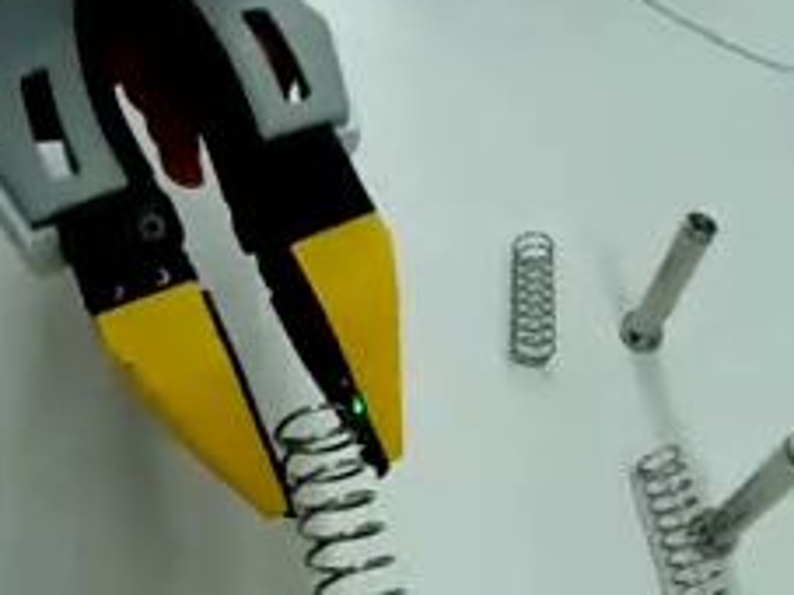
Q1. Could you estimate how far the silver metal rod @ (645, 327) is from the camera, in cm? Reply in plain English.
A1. About 24.8 centimetres from the camera.

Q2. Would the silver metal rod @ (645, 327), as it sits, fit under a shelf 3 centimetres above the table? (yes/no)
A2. No.

